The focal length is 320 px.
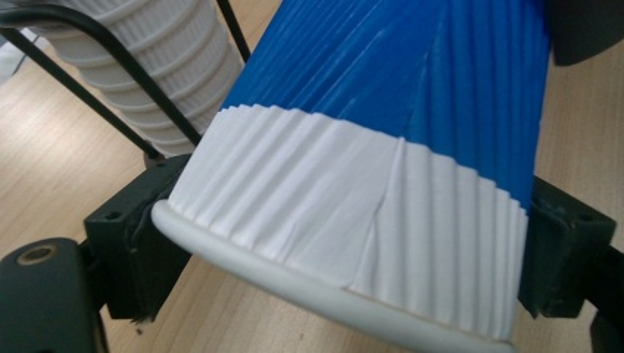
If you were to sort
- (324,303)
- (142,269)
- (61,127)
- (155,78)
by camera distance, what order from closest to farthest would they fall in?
(324,303)
(142,269)
(155,78)
(61,127)

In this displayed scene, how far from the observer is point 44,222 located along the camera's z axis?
0.784 ft

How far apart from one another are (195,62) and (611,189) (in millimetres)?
219

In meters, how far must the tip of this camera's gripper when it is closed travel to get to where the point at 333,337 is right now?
0.087

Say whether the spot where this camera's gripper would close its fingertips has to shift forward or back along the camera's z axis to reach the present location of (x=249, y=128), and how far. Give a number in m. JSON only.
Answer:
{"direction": "back", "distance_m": 0.052}

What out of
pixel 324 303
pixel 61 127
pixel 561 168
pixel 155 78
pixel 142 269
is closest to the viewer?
pixel 324 303

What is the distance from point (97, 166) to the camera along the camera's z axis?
0.845ft

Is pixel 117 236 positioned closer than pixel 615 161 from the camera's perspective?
Yes

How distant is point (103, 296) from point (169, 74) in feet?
0.376

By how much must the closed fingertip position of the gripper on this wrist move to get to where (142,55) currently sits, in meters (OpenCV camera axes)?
(-0.084, -0.055, 0.028)

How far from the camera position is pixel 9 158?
291 millimetres

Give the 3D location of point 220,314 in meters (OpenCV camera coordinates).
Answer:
(-0.050, 0.075, 0.173)

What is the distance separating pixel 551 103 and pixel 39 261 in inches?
9.69

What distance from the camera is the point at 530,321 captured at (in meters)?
0.139

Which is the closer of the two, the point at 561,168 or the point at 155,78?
the point at 155,78

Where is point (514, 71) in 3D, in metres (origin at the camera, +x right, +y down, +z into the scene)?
(0.036, -0.019, 0.057)

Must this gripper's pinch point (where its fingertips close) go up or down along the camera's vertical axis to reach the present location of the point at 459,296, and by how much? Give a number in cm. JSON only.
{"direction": "down", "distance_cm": 1.8}

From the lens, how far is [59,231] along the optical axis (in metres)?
0.231

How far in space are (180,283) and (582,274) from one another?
7.31 inches

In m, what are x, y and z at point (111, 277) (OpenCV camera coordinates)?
(-0.044, 0.022, 0.069)

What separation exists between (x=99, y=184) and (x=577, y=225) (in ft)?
0.936

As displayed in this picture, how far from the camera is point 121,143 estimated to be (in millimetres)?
266

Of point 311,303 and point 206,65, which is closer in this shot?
point 311,303

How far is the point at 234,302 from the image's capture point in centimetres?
17.4

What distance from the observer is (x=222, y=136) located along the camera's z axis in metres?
0.063

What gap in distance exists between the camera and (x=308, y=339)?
156 millimetres
